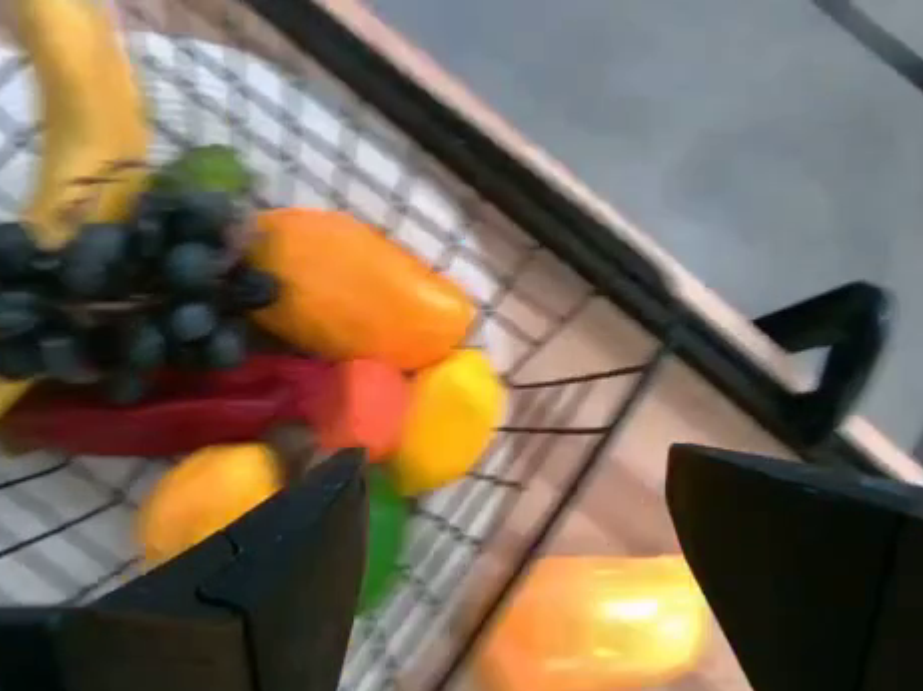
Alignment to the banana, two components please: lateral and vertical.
The move is 16.0 cm left and 6.7 cm up.
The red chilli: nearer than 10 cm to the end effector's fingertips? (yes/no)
no
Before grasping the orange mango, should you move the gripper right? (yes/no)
no
